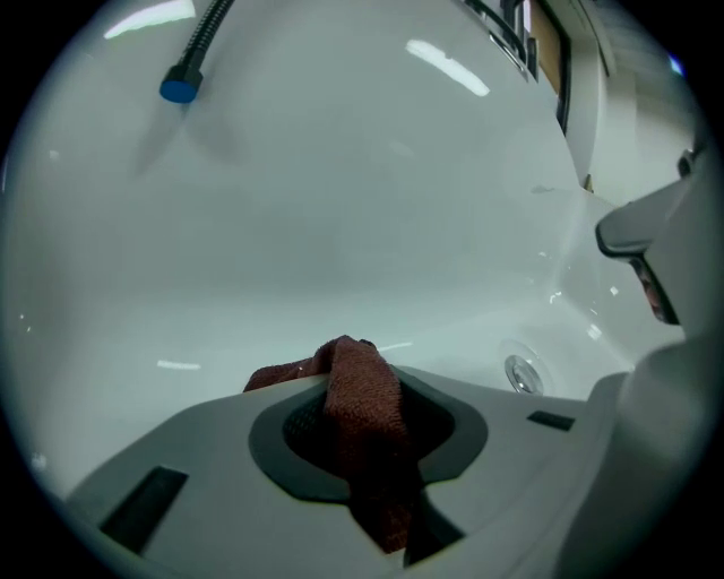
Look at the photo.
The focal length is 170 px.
the depth at the surface at (x=355, y=364) (centimetres)? No need to be exact. 9
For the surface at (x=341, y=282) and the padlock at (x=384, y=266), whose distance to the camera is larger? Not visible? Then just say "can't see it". can't see it
